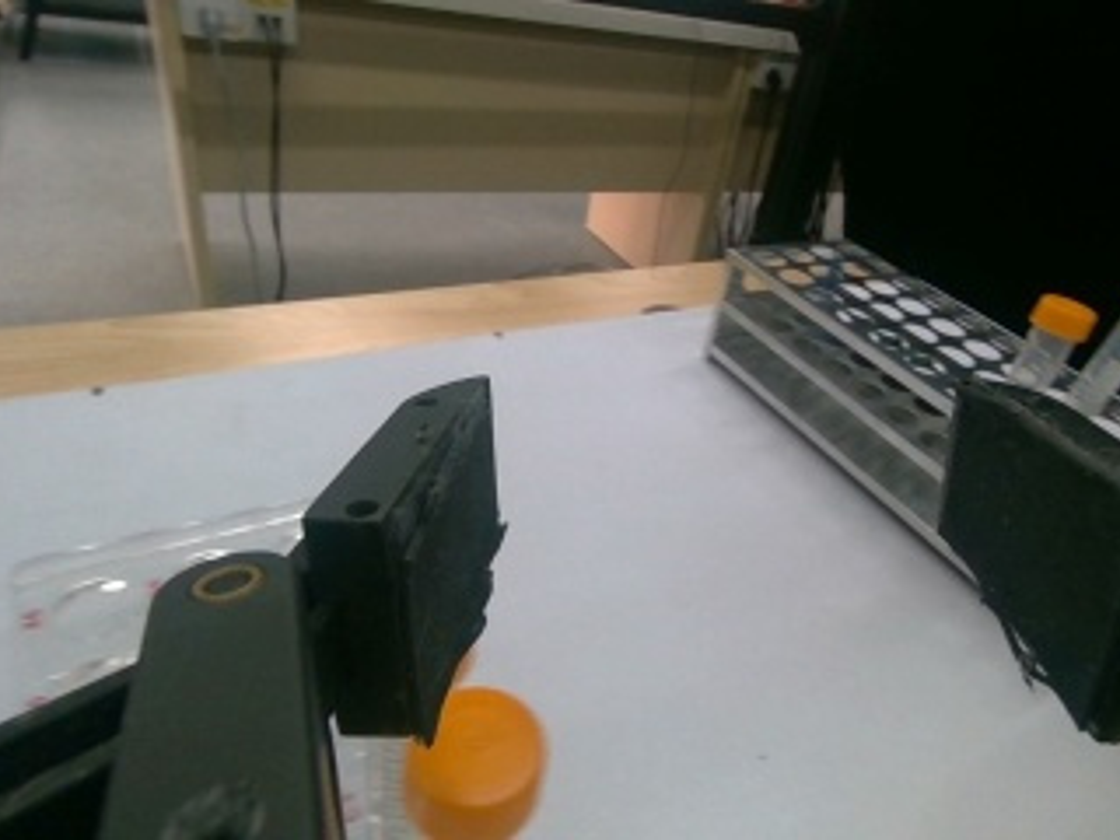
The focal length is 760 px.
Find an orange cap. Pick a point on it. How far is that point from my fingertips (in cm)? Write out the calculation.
Where the fingertips would meet: pixel (710, 433), depth ~ 11.2 cm
Orange cap: pixel (470, 775), depth ~ 10.8 cm
Ahead = object depth - fingertip depth = 10.8 - 11.2 = -0.4 cm
Right of the fingertips ~ -3.4 cm
Down from the fingertips ~ 4.9 cm
Distance = sqrt(ahead**2 + right**2 + down**2) = sqrt((-0.4)**2 + (-3.4)**2 + 4.9**2) = 6.0 cm
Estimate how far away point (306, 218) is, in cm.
211.4
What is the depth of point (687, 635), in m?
0.293
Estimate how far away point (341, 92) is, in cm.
136.8
